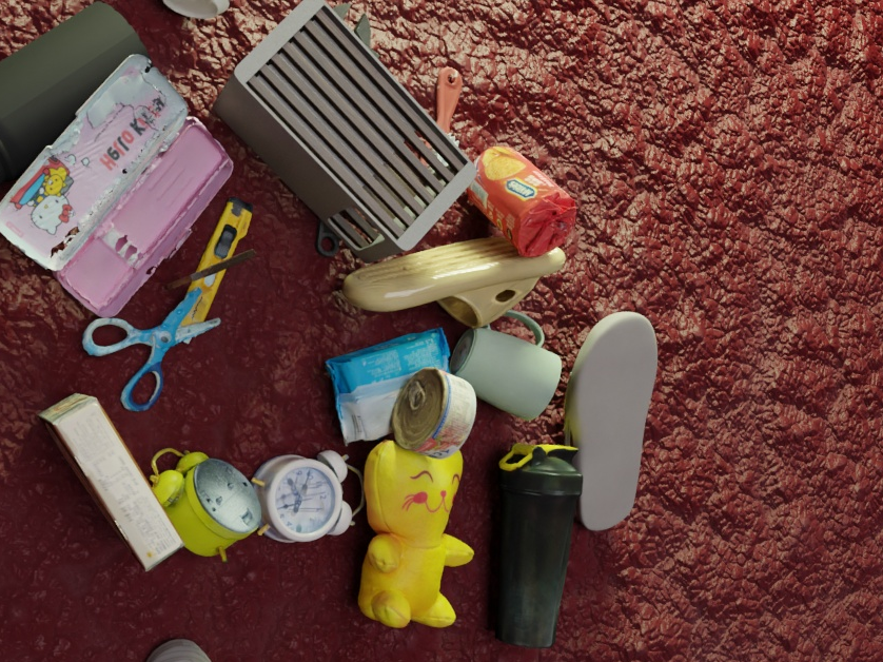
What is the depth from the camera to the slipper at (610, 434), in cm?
114.9
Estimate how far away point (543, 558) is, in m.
1.03
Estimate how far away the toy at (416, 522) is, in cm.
100.8
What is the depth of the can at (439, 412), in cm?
95.8
